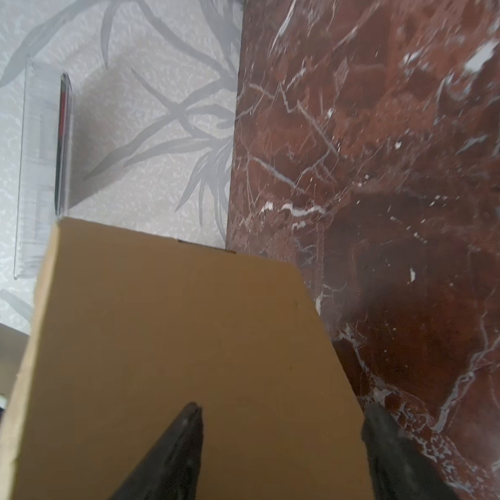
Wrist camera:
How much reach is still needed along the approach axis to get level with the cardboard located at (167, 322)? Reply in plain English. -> The axial distance from the jaws to the cardboard is 5.1 cm.
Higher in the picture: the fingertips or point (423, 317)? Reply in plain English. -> Point (423, 317) is higher in the picture.
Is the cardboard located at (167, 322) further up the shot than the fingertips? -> Yes.
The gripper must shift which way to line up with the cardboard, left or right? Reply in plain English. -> The side of the gripper that the cardboard is on is the left.
